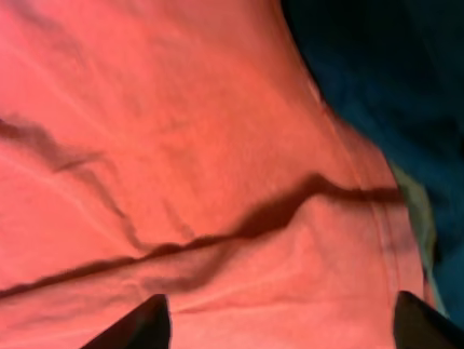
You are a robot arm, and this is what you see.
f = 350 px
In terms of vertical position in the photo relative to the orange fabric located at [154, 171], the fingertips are further down.
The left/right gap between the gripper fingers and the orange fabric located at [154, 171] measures 7.4 centimeters left.
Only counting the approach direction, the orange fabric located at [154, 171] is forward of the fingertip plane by 12.1 centimeters.
